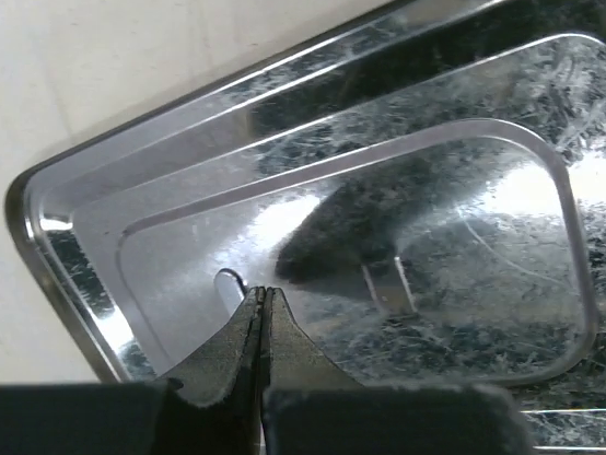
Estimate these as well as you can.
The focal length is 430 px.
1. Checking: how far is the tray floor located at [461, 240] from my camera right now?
About 130 millimeters
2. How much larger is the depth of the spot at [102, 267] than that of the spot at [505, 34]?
About 88 millimeters
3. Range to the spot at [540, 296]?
About 129 millimeters
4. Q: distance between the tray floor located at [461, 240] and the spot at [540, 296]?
About 29 millimeters
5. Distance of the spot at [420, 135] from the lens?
About 121 millimeters
